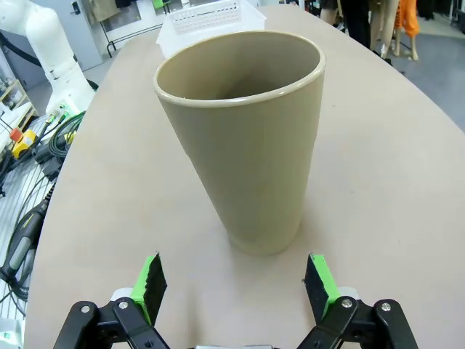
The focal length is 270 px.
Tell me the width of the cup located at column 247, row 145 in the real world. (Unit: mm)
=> ~73 millimeters
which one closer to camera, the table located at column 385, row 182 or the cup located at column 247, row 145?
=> the cup
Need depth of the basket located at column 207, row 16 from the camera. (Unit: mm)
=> ~624 millimeters
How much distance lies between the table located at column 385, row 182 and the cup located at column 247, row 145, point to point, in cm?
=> ~19.8 centimeters
